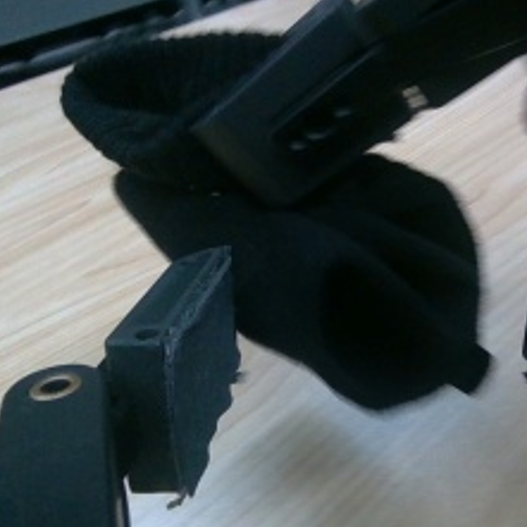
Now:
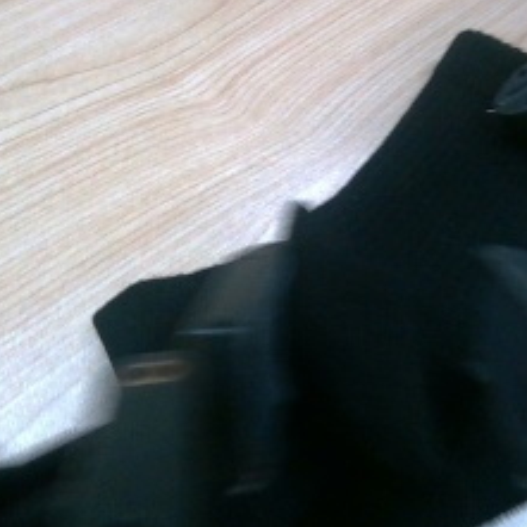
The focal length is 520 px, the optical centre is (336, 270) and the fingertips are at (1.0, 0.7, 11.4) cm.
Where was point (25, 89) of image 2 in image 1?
[108, 270]
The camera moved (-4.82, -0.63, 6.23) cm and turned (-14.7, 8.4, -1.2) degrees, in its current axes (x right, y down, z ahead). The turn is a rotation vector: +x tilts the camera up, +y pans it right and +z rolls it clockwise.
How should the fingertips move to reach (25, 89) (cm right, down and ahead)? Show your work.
Same point in image 1: (108, 270)
Lens distortion: small, but the point shifts too little to triangulate reliably
Depth by eye ≈ 16.6 cm
Right of the camera ≈ -10.1 cm
Down from the camera ≈ -5.8 cm
Offset = (right, down, depth) - fingertips = (-10.1, -5.8, 16.6) - (1.0, 0.7, 11.4) = (-11.1, -6.5, 5.2) cm
Would the fingertips close on that exact spot? no
